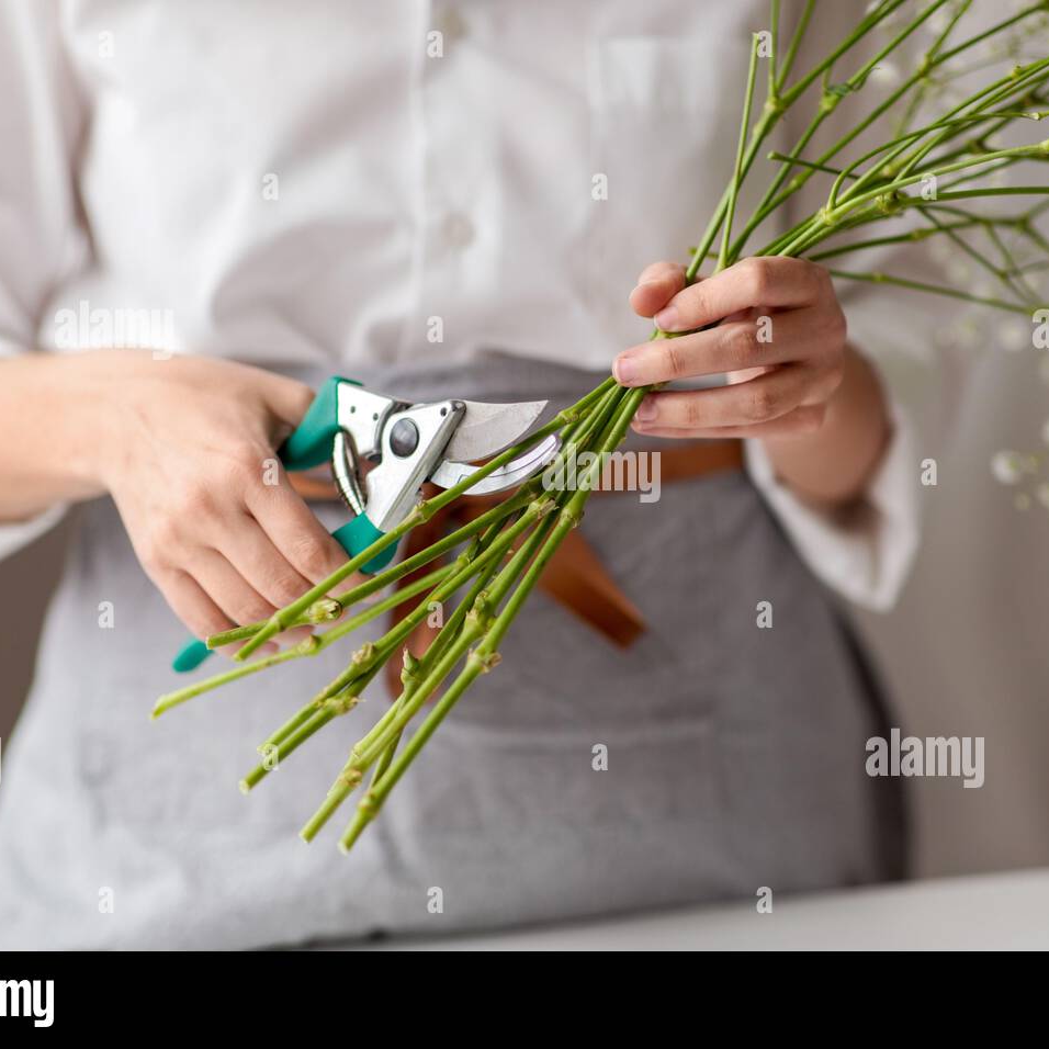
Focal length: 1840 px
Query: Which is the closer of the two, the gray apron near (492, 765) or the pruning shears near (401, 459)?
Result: pruning shears
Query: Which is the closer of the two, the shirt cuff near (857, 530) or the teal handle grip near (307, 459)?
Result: teal handle grip
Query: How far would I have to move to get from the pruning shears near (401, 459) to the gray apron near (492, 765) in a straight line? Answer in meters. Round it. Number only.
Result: 0.29
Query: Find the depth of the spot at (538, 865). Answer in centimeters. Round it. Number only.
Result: 96
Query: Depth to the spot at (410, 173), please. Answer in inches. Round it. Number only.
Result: 36
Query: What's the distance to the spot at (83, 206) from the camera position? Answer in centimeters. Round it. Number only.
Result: 97
